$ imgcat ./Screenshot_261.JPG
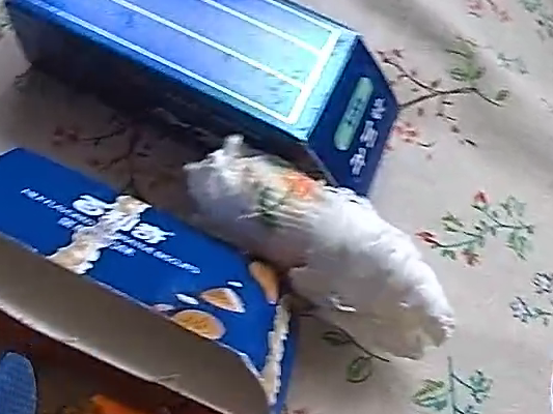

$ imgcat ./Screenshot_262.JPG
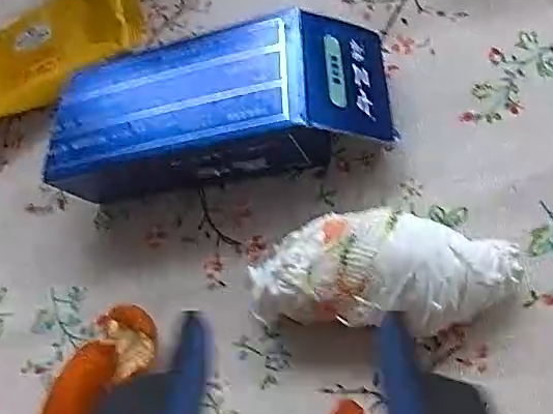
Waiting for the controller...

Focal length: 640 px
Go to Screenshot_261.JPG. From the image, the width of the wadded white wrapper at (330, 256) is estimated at 3.4 centimetres.
